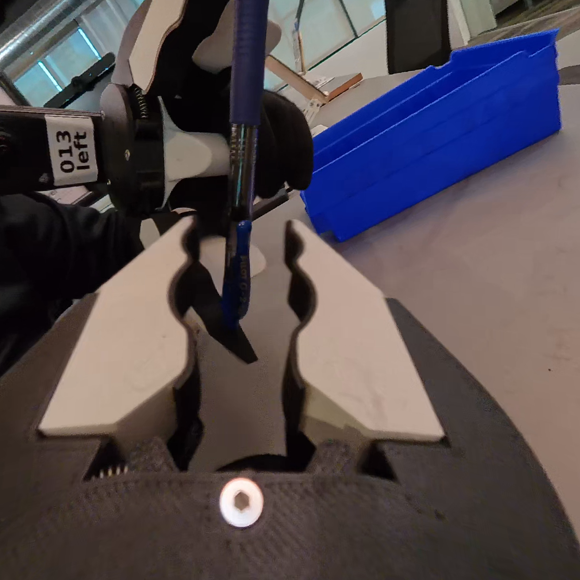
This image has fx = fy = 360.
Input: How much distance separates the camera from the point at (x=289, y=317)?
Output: Approximately 396 mm.
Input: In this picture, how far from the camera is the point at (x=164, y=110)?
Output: 177 mm from the camera.
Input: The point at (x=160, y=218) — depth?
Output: 181 mm.
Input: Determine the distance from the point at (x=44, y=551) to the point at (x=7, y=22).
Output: My estimate is 5832 mm.
